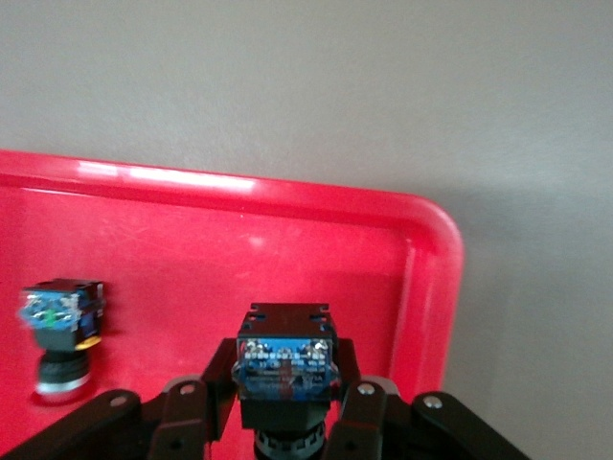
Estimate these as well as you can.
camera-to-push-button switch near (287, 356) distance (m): 0.125
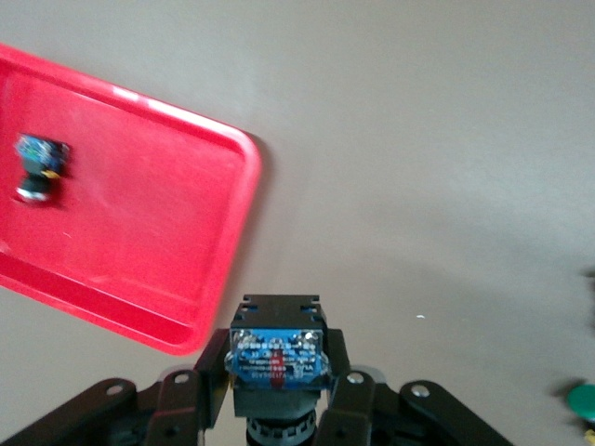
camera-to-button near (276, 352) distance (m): 0.126
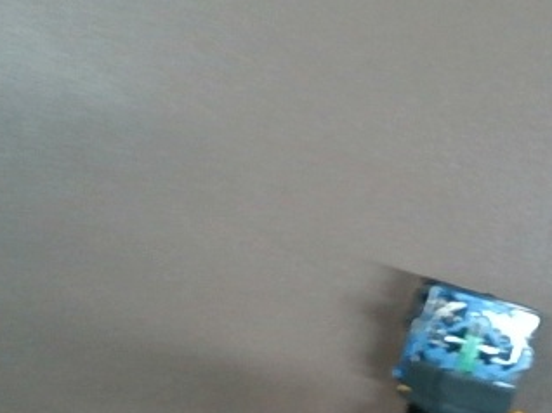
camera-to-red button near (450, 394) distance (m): 0.191
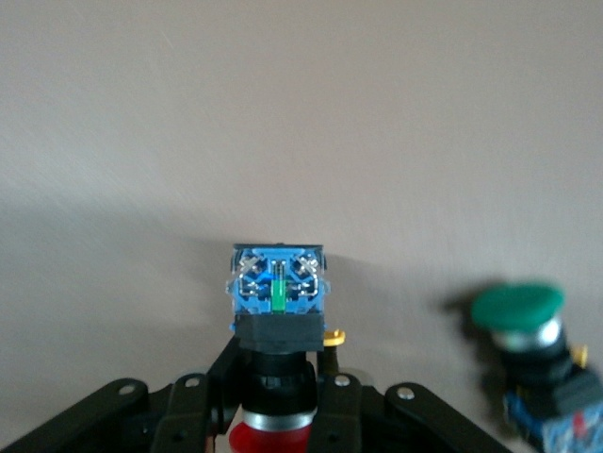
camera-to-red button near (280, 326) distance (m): 0.122
